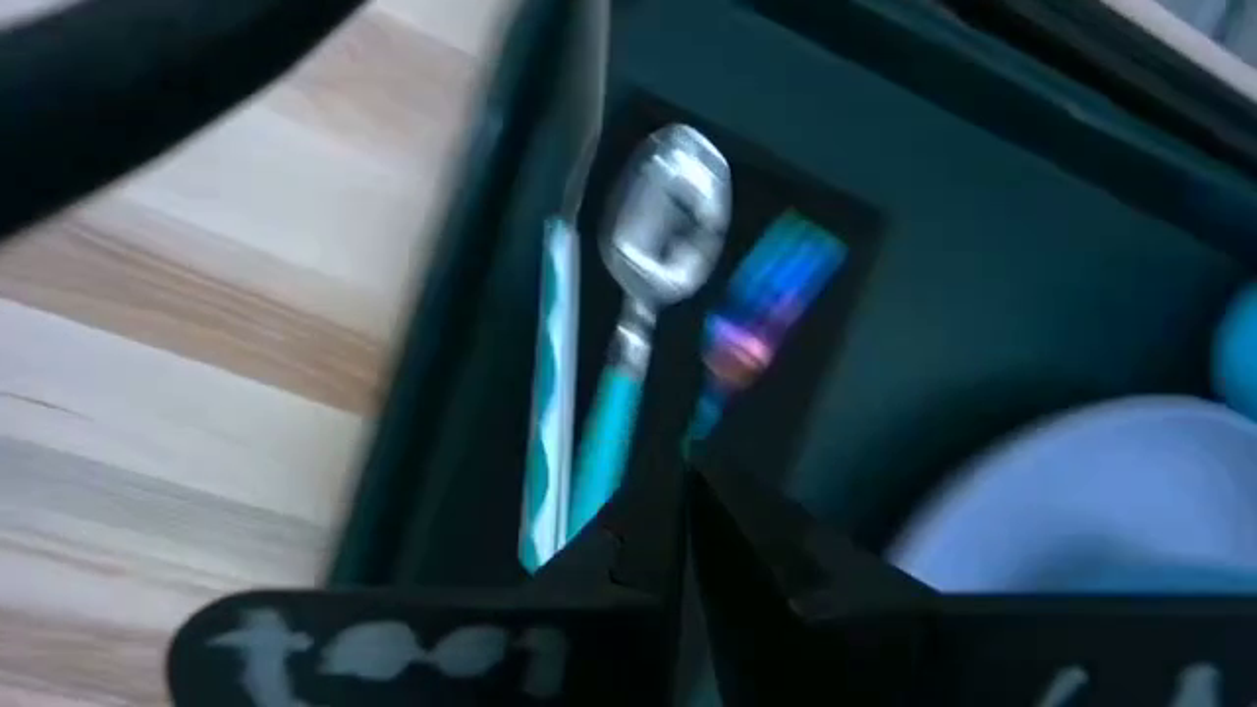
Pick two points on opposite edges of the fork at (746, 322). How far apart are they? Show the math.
Real span ~ 3.0 cm
Edges: (718, 301), (778, 346)
Apparent span = sqrt((778 - 718)**2 + (346 - 301)**2) = 75 px
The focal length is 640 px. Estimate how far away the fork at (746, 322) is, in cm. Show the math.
Distance = focal length * real span / apparent span = 640 * 3.0 / 75 = 25.6 cm
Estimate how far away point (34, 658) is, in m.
0.223
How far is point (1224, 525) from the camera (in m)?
0.287
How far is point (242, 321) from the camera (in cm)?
21.5
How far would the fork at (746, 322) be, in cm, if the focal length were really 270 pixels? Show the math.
Distance = focal length * real span / apparent span = 270 * 3.0 / 75 = 10.8 cm
